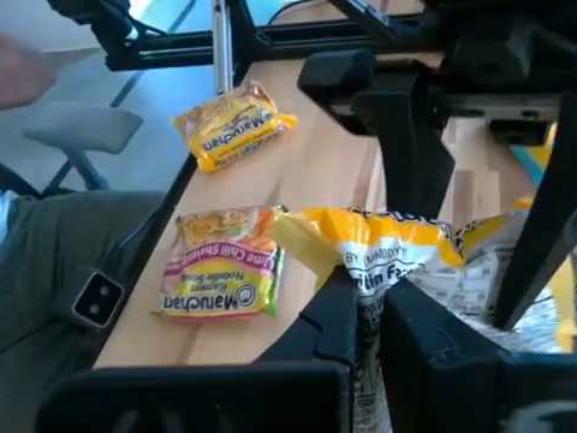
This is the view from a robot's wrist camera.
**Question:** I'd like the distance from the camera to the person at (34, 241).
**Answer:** Approximately 60.8 cm

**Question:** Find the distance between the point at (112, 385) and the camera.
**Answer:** Approximately 3.6 cm

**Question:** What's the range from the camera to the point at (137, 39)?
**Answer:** Approximately 71.5 cm

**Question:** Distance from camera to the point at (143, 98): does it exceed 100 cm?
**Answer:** Yes

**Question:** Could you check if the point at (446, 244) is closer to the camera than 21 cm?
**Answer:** Yes

